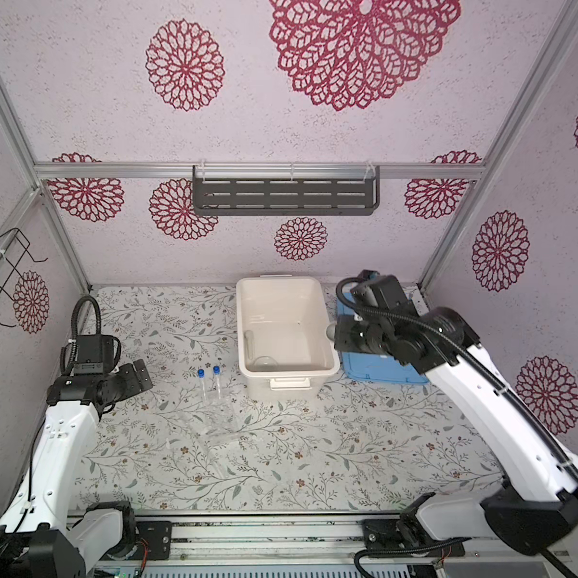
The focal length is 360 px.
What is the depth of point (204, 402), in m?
0.946
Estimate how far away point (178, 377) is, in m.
1.015
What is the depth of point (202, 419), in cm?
92.8
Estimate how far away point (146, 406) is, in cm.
95.4
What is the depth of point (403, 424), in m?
0.926
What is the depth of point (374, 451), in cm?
88.2
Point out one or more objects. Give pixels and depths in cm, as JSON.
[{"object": "large white porcelain bowl", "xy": [265, 362], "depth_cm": 102.1}]
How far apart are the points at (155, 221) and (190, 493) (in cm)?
75.7
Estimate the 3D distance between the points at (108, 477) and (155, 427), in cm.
15.2
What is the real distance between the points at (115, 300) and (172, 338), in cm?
26.4
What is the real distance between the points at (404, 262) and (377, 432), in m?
0.607
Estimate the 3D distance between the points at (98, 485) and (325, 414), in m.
0.580
